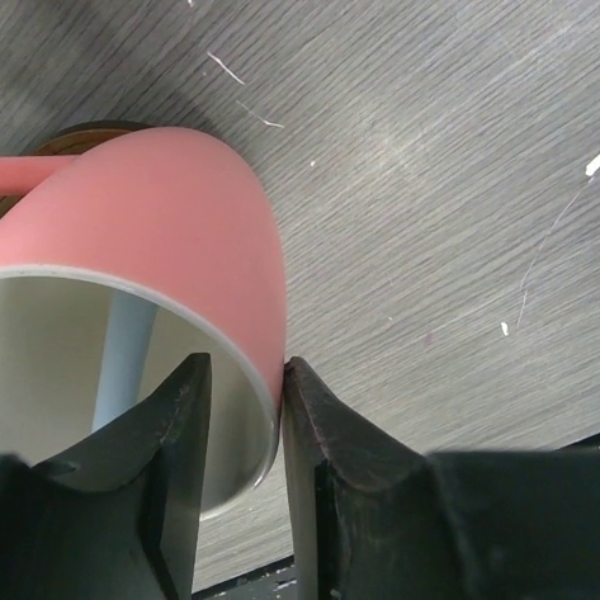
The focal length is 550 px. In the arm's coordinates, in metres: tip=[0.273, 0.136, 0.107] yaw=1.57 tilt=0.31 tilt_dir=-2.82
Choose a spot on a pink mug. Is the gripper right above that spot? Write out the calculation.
Pink mug: at (142, 220)
Going straight down, the gripper lands at: (268, 216)
Offset right in the picture ≈ -0.021 m
Offset up in the picture ≈ 0.045 m
Picture right, in the arm's axes = (cos(yaw), sin(yaw)) = (cos(1.57), sin(1.57)) = (0.001, 1.000)
Picture up, in the arm's axes = (-sin(yaw), cos(yaw)) = (-1.000, 0.001)
Move = offset right * picture right + offset up * picture up = -0.021 * (0.001, 1.000) + 0.045 * (-1.000, 0.001) = (-0.045, -0.021) m
Goal = tip + move = (0.273, 0.136) + (-0.045, -0.021) = (0.228, 0.115) m
Distance to move = sqrt((-0.045)^2 + (-0.021)^2) = 0.050 m
Lined up (within 0.02 m)? 0.050 >= 0.02, so no
